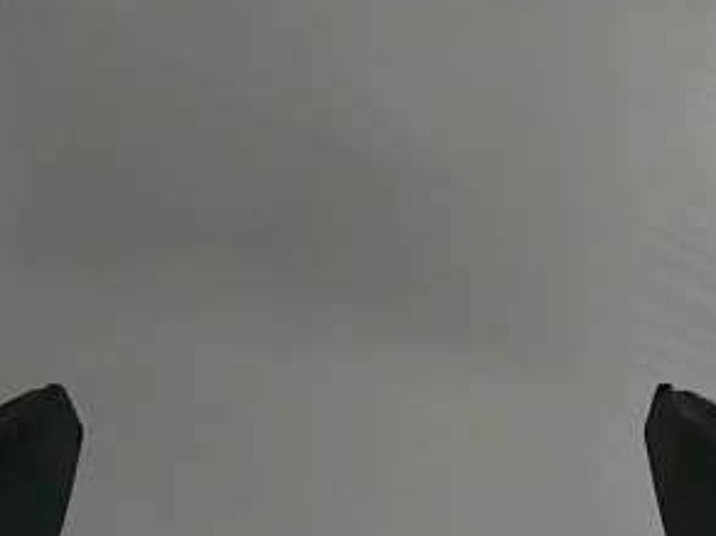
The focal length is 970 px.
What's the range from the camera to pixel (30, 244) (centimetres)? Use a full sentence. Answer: The estimated depth of pixel (30, 244) from the camera is 28.4 centimetres.
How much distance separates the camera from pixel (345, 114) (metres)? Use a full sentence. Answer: The distance from the camera to pixel (345, 114) is 0.253 metres.
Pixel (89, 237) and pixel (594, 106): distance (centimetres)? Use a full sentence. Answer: The actual distance between pixel (89, 237) and pixel (594, 106) is close to 14.5 centimetres.
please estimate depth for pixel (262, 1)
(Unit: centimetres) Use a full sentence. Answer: Along the camera's viewing axis, pixel (262, 1) is 25.0 centimetres out.
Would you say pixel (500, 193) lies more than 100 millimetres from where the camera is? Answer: yes
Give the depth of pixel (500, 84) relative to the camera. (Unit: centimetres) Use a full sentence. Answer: The estimated depth of pixel (500, 84) from the camera is 24.3 centimetres.
